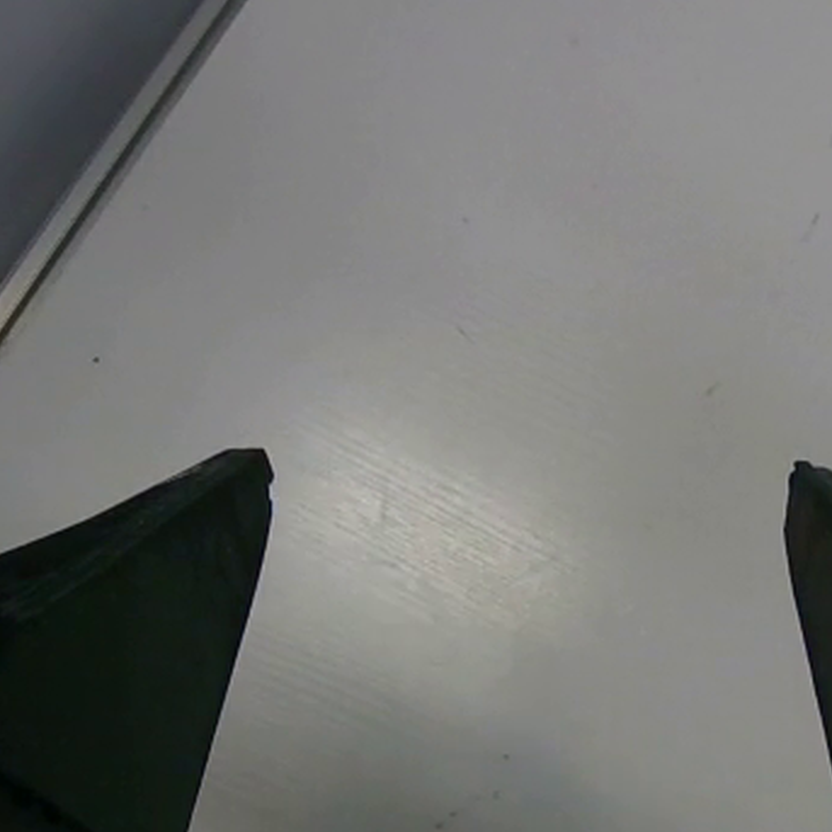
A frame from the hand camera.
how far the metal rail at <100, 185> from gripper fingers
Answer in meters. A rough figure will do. Approximately 0.38 meters.
